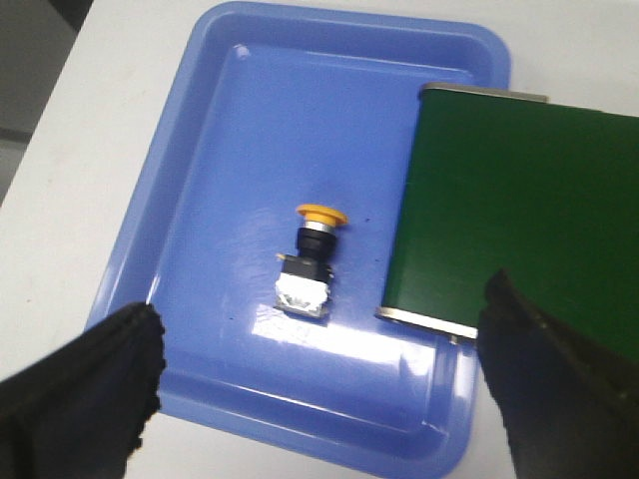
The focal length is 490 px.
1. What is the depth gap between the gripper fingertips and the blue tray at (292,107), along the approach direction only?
0.327 meters
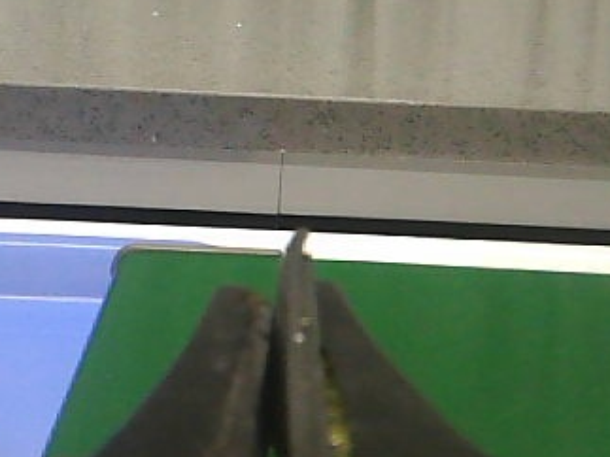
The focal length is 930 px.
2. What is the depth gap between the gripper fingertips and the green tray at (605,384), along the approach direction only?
0.202 meters
